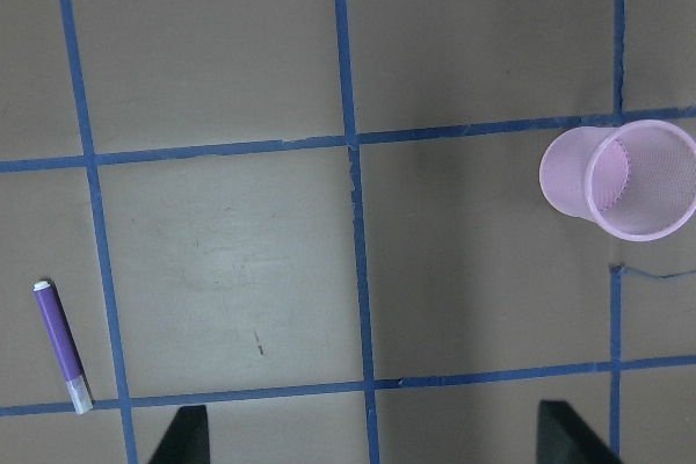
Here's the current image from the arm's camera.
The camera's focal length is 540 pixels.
* **axial distance tip to the purple pen:** 336 millimeters.
* **the purple pen lateral side:** Left.
